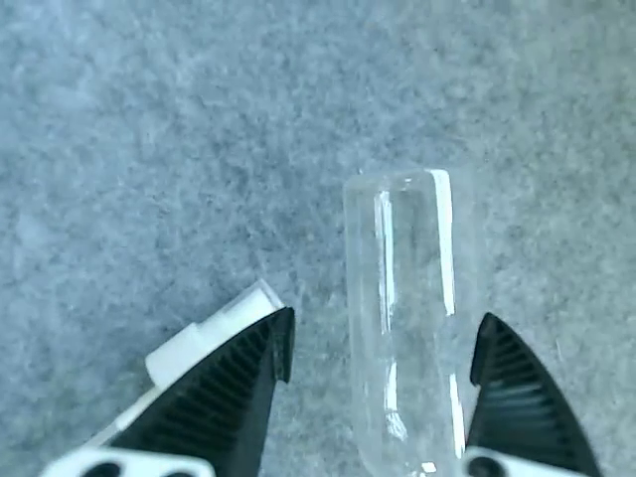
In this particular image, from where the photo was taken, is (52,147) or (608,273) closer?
(52,147)

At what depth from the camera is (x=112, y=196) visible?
0.464 ft

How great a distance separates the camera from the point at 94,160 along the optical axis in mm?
141

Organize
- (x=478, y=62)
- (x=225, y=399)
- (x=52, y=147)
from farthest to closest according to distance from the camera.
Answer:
(x=478, y=62)
(x=52, y=147)
(x=225, y=399)

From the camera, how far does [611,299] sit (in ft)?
0.55

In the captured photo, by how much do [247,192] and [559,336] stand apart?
0.405 ft

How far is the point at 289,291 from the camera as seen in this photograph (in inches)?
5.89

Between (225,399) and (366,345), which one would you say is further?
(366,345)

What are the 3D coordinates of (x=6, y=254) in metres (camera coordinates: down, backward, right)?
(0.005, -0.136, -0.098)

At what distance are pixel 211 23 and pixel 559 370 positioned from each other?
0.563 ft

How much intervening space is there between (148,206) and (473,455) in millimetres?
116

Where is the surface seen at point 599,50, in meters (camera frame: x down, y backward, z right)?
(-0.073, -0.172, 0.104)

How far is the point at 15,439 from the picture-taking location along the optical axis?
0.440 ft

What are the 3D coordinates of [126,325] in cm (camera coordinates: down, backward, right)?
(2.7, -14.1, -6.4)

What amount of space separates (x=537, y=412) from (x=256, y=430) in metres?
0.06

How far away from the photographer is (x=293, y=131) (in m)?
0.15

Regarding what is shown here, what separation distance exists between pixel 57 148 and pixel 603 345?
200 millimetres

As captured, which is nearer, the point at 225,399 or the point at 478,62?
the point at 225,399

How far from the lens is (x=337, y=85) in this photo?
0.15 m

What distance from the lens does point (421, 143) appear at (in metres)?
0.16

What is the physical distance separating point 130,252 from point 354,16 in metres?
0.11

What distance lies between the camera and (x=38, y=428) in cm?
13.5

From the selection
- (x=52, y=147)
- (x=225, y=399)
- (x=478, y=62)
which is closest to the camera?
(x=225, y=399)
